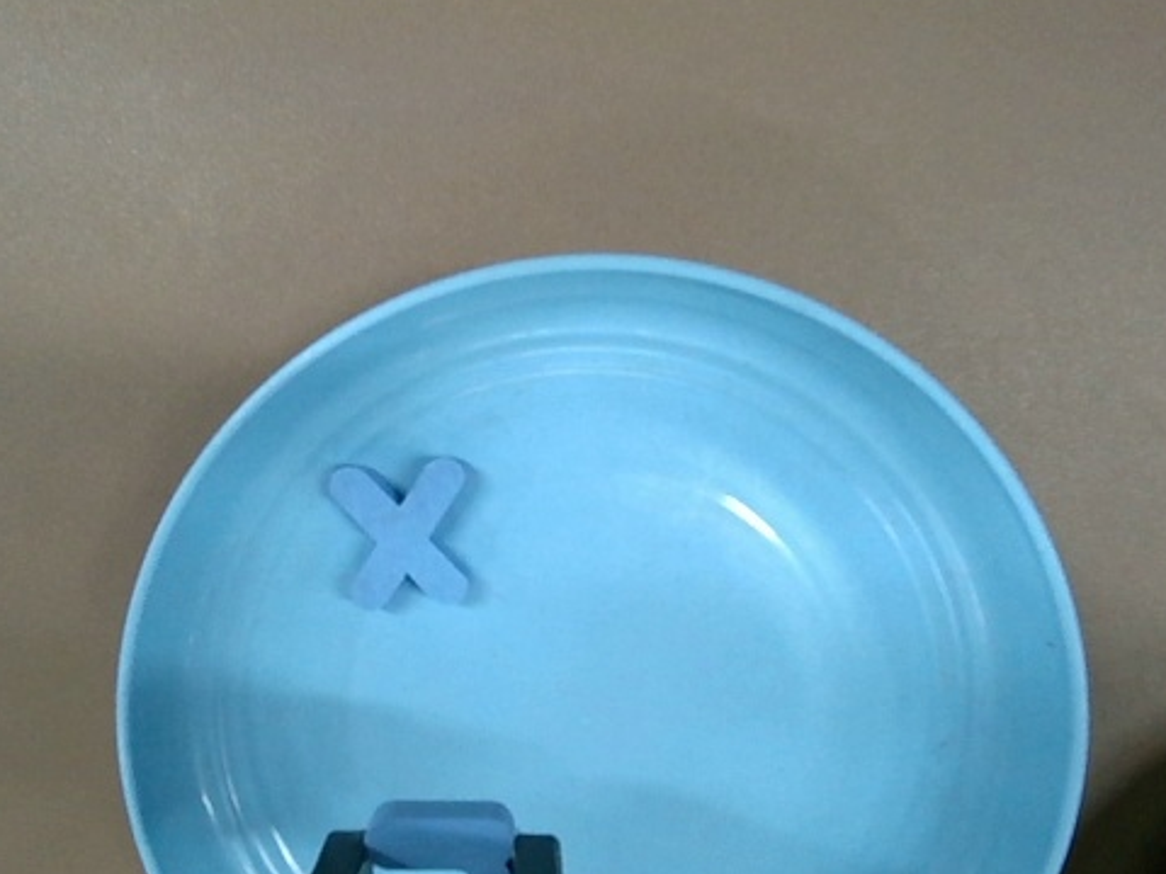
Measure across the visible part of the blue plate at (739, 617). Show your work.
True size ≈ 18.7 cm
Edge pixels: (146, 559), (1085, 706)
Size in pixels = sqrt((1085 - 146)^2 + (706 - 559)^2) = 950 px
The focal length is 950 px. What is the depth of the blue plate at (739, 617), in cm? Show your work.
Depth = focal length * true size / size in pixels = 950 * 18.7 / 950 = 18.7 cm
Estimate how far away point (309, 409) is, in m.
0.190
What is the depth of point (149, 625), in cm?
19.3
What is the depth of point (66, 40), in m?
0.199
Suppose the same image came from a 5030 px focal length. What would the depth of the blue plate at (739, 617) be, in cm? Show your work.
Depth = focal length * true size / size in pixels = 5030 * 18.7 / 950 = 99.0 cm
